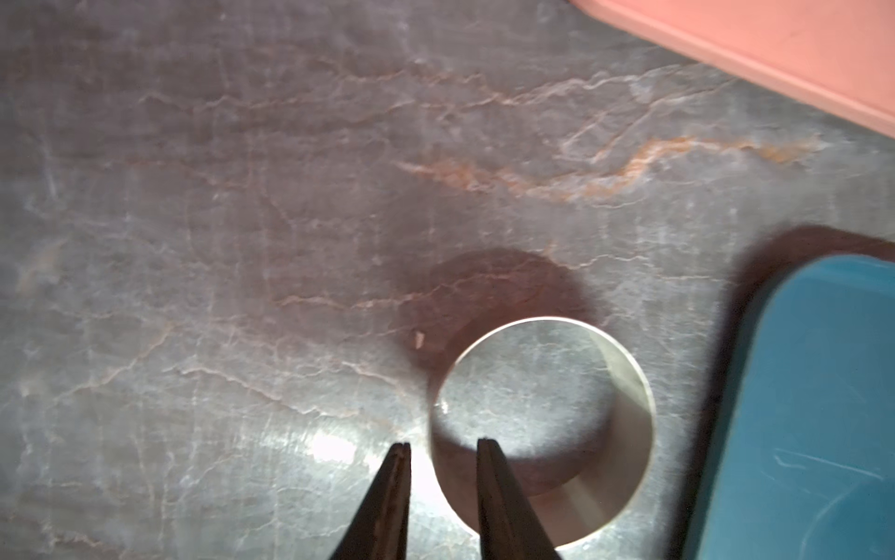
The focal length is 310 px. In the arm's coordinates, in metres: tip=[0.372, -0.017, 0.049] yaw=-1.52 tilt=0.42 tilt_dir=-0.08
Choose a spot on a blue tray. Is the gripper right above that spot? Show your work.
Blue tray: pixel (797, 493)
Where the gripper would land: (439, 402)
Offset right in the picture: about 0.158 m
Offset up in the picture: about -0.042 m
Picture right, in the arm's axes = (cos(yaw), sin(yaw)) = (cos(-1.52), sin(-1.52)) = (0.051, -0.999)
Picture up, in the arm's axes = (-sin(yaw), cos(yaw)) = (0.999, 0.051)
Move = offset right * picture right + offset up * picture up = 0.158 * (0.051, -0.999) + (-0.042) * (0.999, 0.051) = (-0.034, -0.160) m
Target = tip + move = (0.372, -0.017) + (-0.034, -0.160) = (0.338, -0.177) m
Distance to move = sqrt((-0.034)^2 + (-0.160)^2) = 0.164 m
Lined up (within 0.02 m)? 0.164 >= 0.02, so no
